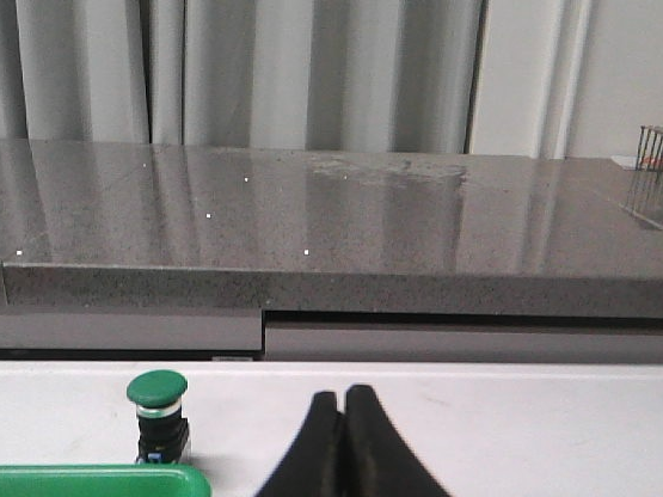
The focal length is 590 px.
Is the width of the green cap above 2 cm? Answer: yep
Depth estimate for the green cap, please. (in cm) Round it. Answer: around 39 cm
